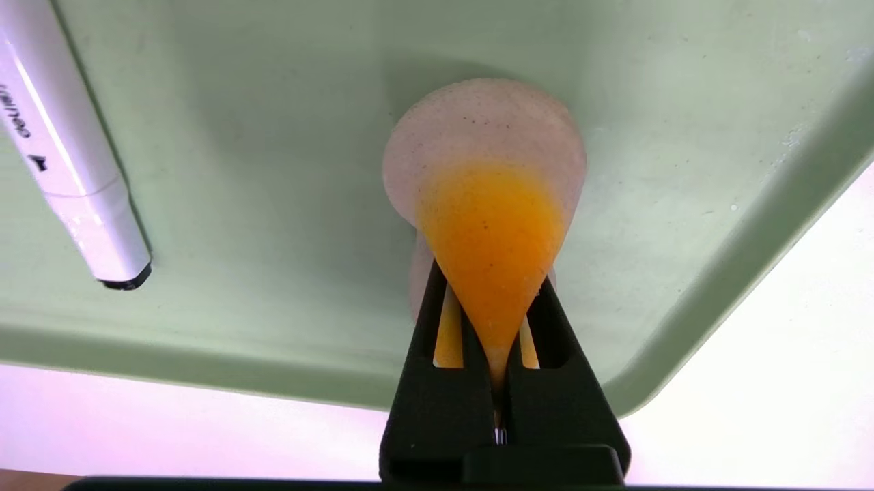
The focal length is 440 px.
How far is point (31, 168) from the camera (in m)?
0.105
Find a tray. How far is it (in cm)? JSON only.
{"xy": [256, 93], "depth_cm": 10.9}
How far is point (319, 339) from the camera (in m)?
0.168
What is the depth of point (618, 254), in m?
0.140
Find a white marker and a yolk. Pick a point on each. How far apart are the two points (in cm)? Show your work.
White marker: pixel (46, 110), depth ≈ 9.7 cm
Yolk: pixel (489, 213), depth ≈ 8.4 cm
Gap in the image plane ≈ 9.9 cm
Depth gap = 9.7 - 8.4 = 1.3 cm
Distance = sqrt(gap in the image plane^2 + depth gap^2) = sqrt(9.9^2 + 1.3^2) = 10.0 cm
